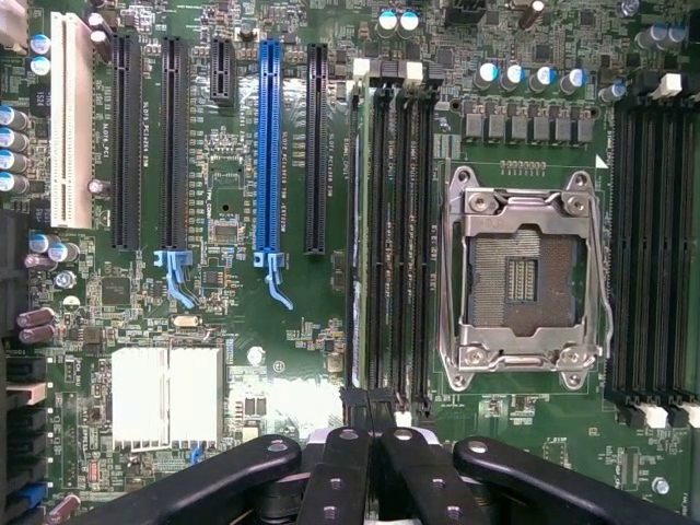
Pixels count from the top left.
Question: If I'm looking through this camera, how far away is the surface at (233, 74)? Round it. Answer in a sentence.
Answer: Looking through the camera, the surface at (233, 74) is about 19 cm away.

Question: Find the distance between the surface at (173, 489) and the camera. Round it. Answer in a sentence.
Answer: The z-distance from the camera to the surface at (173, 489) is 8 cm.

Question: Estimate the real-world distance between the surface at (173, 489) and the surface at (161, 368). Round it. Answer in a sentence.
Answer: The surface at (161, 368) lies at a distance from the surface at (173, 489) of about 11 cm.

